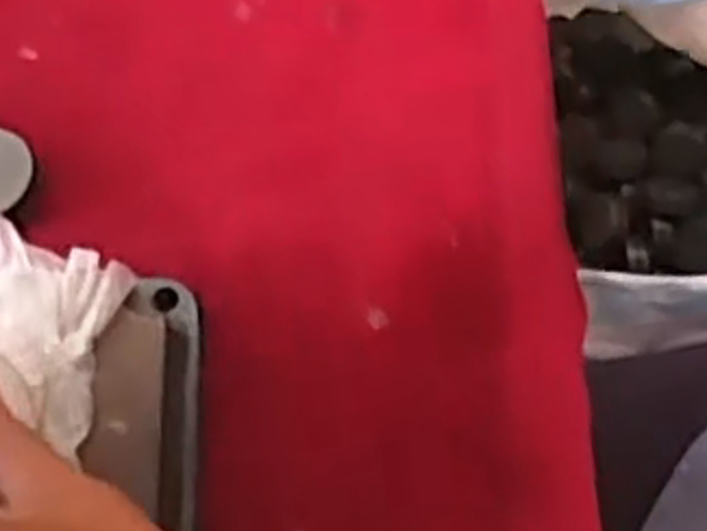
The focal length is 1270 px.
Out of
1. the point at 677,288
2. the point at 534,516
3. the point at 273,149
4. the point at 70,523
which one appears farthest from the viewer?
the point at 677,288

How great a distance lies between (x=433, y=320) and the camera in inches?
16.41

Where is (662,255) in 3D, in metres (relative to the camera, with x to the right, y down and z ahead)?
(0.177, -0.005, 0.717)

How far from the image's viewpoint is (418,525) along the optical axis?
0.40 meters

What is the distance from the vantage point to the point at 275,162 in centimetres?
43.8

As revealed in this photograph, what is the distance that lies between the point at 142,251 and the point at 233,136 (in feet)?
0.16

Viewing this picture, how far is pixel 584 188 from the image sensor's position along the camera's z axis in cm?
73.3

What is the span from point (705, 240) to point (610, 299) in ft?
0.39

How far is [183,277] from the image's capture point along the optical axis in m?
0.43

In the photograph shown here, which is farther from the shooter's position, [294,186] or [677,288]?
[677,288]

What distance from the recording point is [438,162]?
0.42 metres

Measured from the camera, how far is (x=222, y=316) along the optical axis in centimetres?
42.6

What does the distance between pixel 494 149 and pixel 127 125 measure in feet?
0.42

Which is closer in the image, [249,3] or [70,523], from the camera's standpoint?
[70,523]

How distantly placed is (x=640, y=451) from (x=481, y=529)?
7.02 inches

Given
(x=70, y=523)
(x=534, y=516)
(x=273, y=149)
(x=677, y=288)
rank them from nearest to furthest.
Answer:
(x=70, y=523), (x=534, y=516), (x=273, y=149), (x=677, y=288)

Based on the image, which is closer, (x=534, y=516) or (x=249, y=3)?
(x=534, y=516)

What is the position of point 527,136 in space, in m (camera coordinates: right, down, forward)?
(0.058, -0.043, 0.424)

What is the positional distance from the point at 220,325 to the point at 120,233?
0.160ft

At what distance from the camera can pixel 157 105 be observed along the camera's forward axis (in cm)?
45.5

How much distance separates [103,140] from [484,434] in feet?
0.55

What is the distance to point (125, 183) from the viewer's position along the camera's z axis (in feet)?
1.47

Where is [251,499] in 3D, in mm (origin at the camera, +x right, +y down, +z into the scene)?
(-30, 70, 405)
